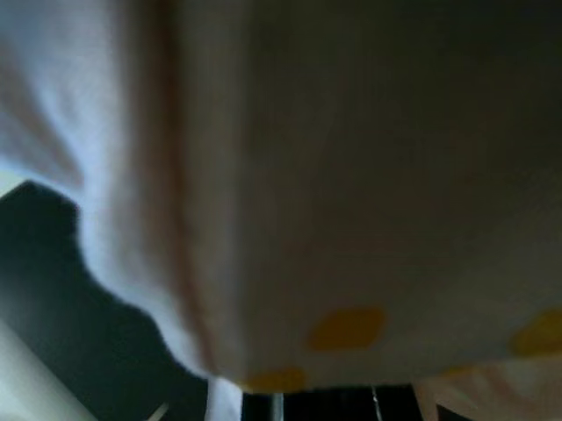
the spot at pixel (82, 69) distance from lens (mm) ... 63
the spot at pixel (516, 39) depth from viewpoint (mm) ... 54
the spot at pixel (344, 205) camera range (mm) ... 87
